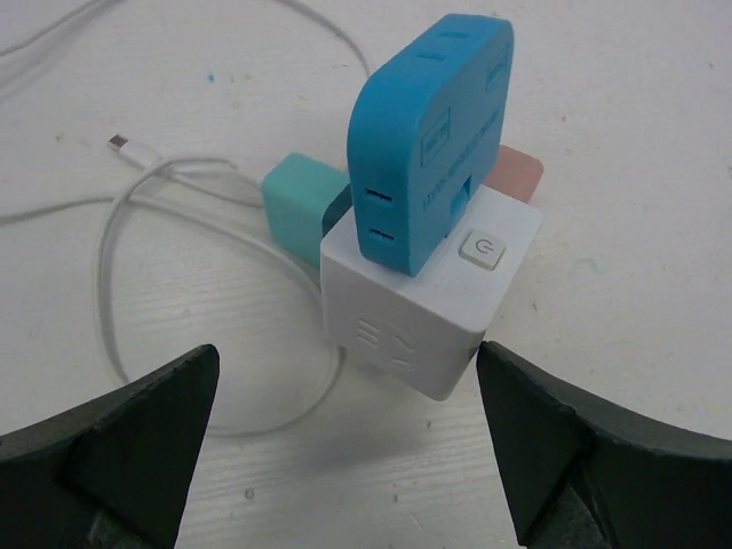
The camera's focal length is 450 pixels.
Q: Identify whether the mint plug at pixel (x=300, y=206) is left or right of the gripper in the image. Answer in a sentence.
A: To reach the mint plug at pixel (x=300, y=206), the hand has to go left.
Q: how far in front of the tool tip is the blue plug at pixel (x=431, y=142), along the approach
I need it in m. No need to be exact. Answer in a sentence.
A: Moving straight along its axis, the tool tip reaches the level of the blue plug at pixel (x=431, y=142) after 0.01 meters.
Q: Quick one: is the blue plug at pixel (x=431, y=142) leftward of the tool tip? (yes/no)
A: no
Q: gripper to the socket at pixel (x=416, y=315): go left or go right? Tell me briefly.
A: The socket at pixel (x=416, y=315) lies to the gripper's right.
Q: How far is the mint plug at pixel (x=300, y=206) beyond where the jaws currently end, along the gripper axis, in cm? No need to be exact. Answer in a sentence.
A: Along where the gripper points, the separation between its tips and the mint plug at pixel (x=300, y=206) is 5 centimeters.
